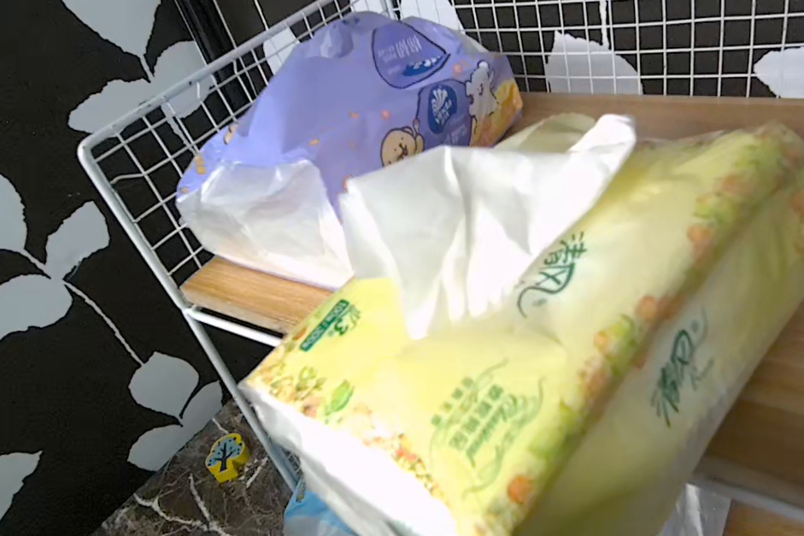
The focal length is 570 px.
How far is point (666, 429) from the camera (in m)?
0.109
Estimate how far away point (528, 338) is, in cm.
10.5
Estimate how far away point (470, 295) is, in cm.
12.4
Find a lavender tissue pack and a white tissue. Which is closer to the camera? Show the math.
Lavender tissue pack: pixel (390, 87), depth ≈ 23.3 cm
White tissue: pixel (452, 220), depth ≈ 13.2 cm
Depths: 13.2 < 23.3
Closer: white tissue
